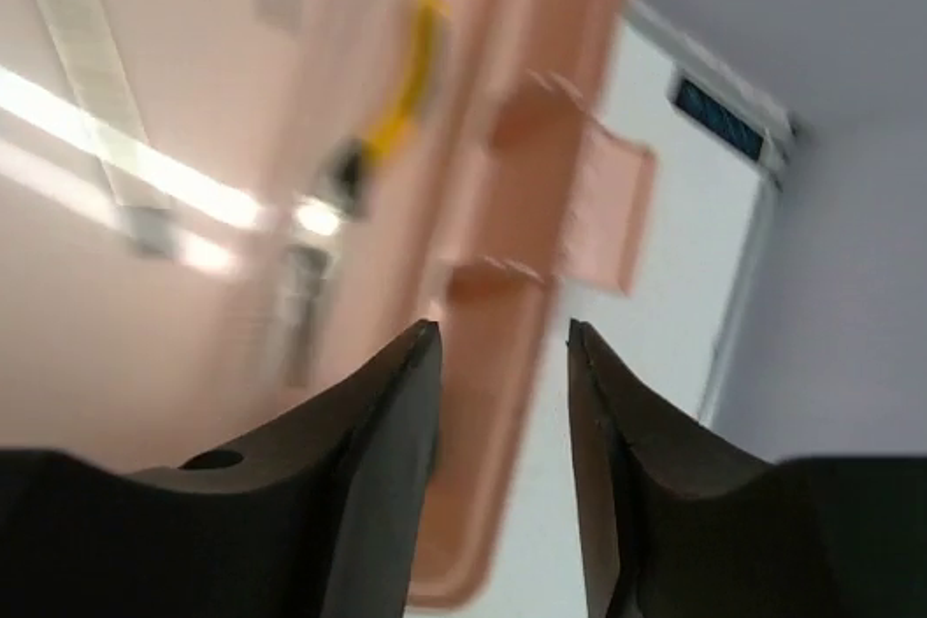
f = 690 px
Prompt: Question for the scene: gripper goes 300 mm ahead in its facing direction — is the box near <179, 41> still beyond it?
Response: No

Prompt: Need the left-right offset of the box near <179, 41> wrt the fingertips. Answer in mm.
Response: Left: 125 mm

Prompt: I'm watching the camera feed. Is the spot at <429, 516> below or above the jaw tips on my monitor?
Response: Below

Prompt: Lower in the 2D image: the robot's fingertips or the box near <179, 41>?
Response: The robot's fingertips

